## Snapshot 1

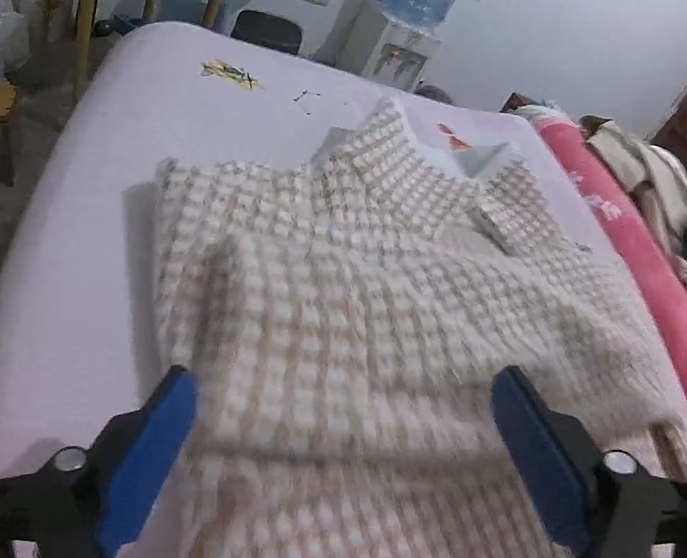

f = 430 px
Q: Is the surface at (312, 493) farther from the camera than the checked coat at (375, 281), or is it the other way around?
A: checked coat at (375, 281)
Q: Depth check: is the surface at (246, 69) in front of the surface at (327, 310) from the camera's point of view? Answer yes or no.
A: No
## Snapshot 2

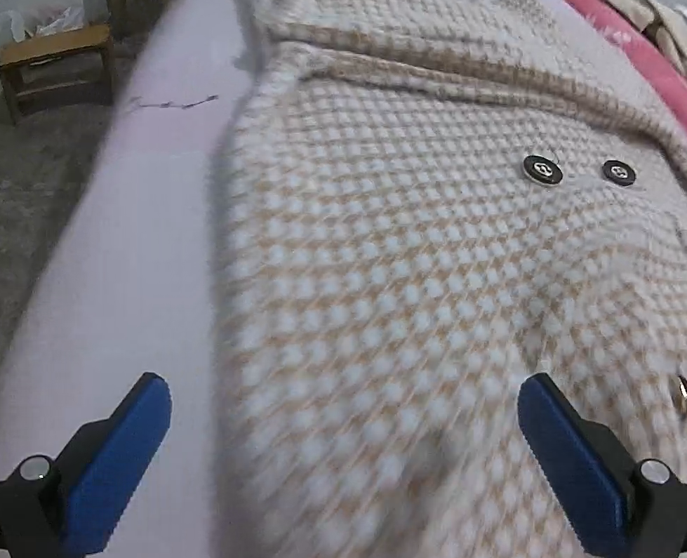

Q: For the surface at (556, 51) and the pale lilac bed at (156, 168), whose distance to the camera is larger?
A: surface at (556, 51)
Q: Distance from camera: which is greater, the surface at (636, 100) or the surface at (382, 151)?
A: surface at (636, 100)
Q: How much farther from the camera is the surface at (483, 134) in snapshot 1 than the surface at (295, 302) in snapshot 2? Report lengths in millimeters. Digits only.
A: 376
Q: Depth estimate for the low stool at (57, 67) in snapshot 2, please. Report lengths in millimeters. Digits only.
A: 845
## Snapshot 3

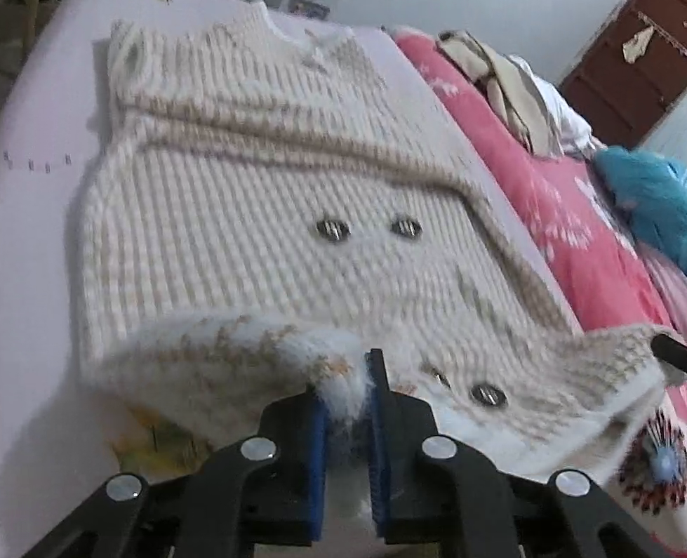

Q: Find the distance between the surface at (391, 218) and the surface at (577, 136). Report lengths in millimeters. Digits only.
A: 866
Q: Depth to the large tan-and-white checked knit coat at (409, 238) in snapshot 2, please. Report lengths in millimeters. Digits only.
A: 198
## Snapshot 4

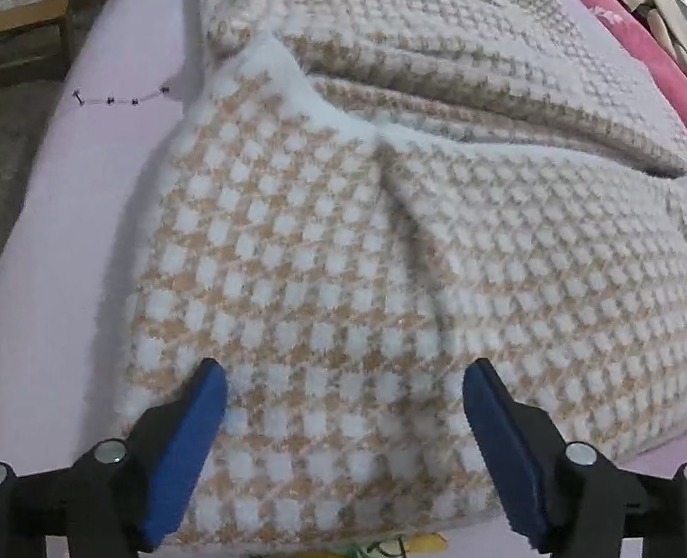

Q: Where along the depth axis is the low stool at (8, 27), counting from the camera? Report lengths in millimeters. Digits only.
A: 601
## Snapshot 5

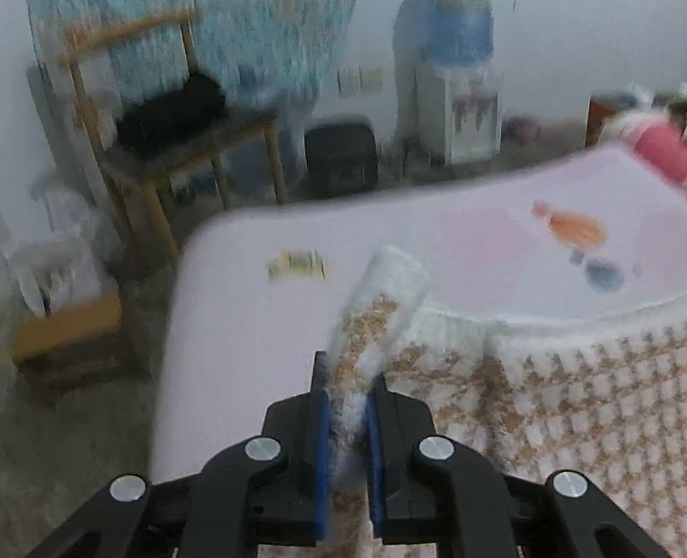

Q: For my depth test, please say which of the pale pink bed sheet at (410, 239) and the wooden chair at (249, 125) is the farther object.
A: wooden chair
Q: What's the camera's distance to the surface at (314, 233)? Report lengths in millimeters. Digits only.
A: 443
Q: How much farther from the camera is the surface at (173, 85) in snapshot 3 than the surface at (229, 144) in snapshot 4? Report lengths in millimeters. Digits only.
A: 166
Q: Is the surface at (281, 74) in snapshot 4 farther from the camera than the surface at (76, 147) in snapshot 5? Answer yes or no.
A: No
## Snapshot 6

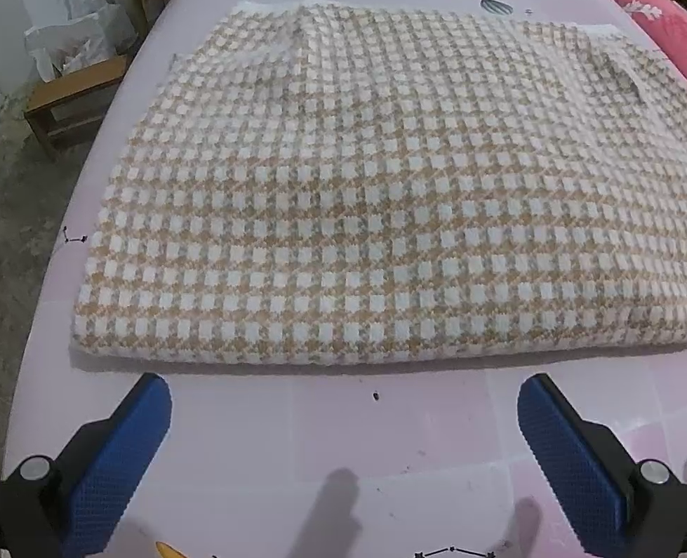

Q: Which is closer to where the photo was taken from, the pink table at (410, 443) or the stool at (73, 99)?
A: pink table
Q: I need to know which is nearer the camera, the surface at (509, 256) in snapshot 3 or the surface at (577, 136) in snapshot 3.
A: surface at (509, 256) in snapshot 3
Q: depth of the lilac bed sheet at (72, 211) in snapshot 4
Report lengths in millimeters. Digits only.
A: 152
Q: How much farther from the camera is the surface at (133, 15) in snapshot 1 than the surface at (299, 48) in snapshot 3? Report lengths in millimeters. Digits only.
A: 713
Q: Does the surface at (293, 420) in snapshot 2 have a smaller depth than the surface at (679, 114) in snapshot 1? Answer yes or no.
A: Yes
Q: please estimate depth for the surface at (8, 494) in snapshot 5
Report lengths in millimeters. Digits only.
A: 652
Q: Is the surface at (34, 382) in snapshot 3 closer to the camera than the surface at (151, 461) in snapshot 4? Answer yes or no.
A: No
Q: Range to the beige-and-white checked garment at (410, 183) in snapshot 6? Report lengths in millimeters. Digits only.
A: 204
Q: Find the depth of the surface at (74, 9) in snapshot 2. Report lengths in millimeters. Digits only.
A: 935
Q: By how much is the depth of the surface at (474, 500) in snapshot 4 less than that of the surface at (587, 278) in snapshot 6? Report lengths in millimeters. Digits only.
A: 69
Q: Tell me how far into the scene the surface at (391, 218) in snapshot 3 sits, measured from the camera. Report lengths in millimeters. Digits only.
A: 380
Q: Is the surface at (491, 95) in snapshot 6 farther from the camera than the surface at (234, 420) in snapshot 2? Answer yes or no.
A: Yes
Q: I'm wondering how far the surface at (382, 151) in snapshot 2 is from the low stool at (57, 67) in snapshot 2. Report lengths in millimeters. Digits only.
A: 1092
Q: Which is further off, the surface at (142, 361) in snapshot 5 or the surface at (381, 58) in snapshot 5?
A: surface at (381, 58) in snapshot 5
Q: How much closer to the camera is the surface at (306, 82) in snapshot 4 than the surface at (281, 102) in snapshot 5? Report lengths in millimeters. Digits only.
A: 1283
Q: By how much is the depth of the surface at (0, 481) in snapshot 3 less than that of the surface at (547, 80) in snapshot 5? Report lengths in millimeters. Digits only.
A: 1426
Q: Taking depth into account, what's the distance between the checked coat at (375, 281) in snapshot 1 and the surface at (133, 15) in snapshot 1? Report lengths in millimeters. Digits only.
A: 1582
